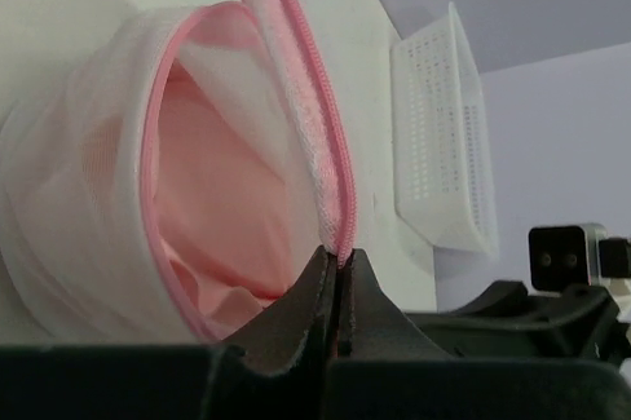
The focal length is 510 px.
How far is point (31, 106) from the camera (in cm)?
21.0
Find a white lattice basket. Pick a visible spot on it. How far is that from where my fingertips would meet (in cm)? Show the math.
Where the fingertips would meet: pixel (343, 256), depth ≈ 14.9 cm
White lattice basket: pixel (445, 189), depth ≈ 63.4 cm
Forward = object depth - fingertip depth = 63.4 - 14.9 = 48.5 cm
Right of the fingertips ≈ 10.8 cm
Down from the fingertips ≈ -2.6 cm
Distance = √(forward² + right² + down²) = √(48.5² + 10.8² + (-2.6)²) = 49.8 cm
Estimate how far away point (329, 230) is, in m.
0.133
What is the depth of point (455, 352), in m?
0.206
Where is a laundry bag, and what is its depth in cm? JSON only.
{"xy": [109, 195], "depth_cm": 14.9}
